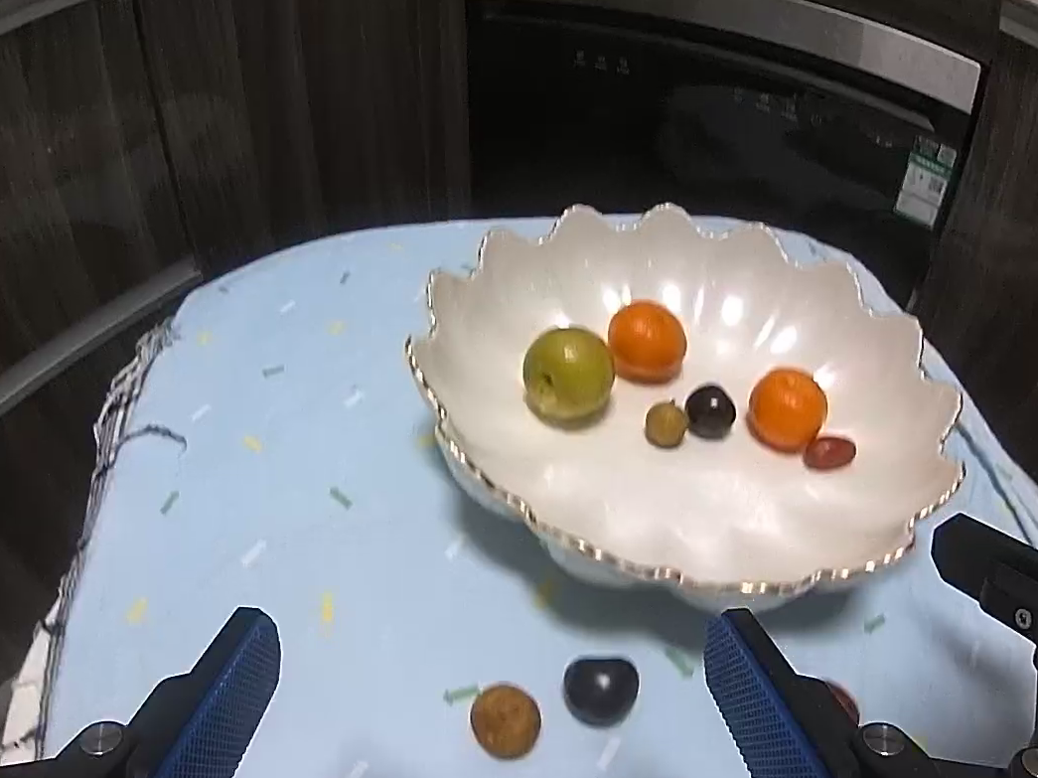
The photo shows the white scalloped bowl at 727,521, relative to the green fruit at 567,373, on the right.
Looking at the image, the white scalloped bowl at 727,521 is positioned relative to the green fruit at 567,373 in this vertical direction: down.
